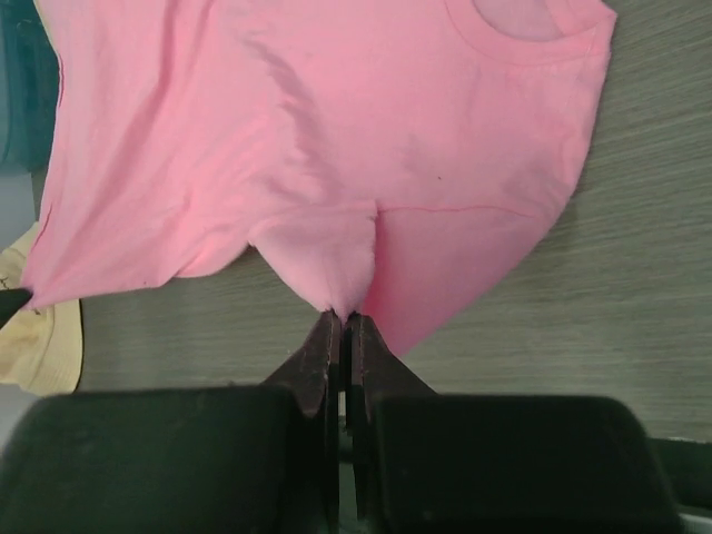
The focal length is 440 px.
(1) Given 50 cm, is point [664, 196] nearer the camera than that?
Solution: yep
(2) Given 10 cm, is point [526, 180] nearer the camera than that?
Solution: nope
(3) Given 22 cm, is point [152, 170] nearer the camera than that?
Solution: nope
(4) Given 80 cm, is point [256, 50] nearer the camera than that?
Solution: yep
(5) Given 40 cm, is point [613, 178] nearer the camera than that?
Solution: yep
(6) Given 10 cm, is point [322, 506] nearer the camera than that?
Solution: yep
